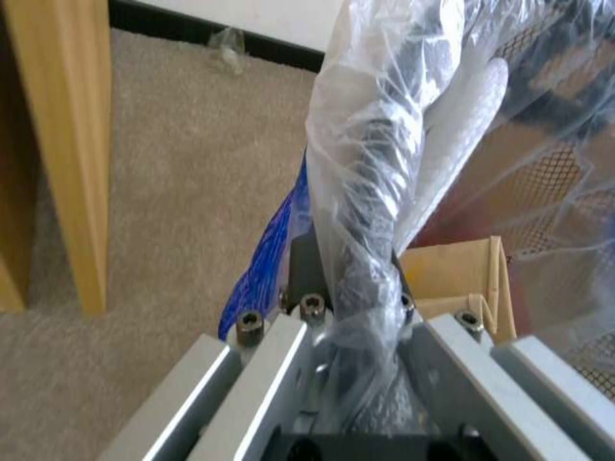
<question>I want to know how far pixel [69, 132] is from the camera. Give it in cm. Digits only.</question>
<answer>24.1</answer>
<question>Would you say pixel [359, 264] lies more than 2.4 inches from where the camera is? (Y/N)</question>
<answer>Y</answer>
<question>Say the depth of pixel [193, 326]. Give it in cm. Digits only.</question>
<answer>43.3</answer>
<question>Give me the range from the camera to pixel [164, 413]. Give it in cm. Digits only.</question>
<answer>6.7</answer>
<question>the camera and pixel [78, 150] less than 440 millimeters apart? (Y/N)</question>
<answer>Y</answer>
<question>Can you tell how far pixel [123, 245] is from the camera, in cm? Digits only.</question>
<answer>44.6</answer>
